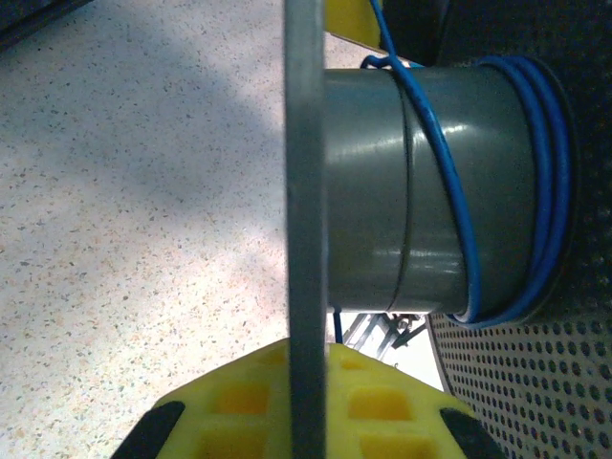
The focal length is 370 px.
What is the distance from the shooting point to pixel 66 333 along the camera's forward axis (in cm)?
27.8

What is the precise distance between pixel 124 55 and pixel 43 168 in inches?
5.11

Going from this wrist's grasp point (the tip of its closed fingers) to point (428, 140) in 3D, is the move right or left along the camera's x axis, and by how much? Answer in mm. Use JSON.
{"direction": "right", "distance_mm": 33}

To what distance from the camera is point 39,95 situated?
29.6 cm

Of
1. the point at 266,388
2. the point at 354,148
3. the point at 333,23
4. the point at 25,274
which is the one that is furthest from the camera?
the point at 25,274

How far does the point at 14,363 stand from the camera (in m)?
0.258

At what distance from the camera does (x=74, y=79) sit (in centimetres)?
31.2

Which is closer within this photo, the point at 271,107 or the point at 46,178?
the point at 46,178

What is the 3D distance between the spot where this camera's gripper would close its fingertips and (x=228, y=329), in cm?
27.6

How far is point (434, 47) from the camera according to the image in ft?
0.596

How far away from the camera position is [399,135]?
10.4 cm

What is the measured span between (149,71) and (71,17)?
72 millimetres

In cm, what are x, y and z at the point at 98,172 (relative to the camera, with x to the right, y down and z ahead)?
(-17.4, -4.7, 31.1)

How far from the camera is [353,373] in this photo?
0.075 metres

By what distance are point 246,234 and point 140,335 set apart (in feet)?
0.441

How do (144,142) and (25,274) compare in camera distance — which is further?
(144,142)

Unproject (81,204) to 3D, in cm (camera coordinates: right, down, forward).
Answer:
(-18.2, -2.0, 29.9)

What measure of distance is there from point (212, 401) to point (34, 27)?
1.100 feet

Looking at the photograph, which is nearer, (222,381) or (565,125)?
(222,381)

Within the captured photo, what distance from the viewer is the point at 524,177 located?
107mm

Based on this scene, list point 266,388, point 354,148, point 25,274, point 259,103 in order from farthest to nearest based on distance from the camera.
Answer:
point 259,103 → point 25,274 → point 354,148 → point 266,388

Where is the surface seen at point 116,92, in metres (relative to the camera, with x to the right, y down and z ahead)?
(-0.170, -0.122, 0.330)

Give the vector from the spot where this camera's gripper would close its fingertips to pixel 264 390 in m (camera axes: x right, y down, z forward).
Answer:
(-0.009, -0.003, -0.022)

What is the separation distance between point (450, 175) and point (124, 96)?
32.6 cm

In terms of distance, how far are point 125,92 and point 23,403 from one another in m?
0.260

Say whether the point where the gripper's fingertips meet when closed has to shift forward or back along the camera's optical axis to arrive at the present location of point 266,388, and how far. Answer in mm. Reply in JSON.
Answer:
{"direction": "back", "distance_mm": 22}

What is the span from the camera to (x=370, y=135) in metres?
0.104
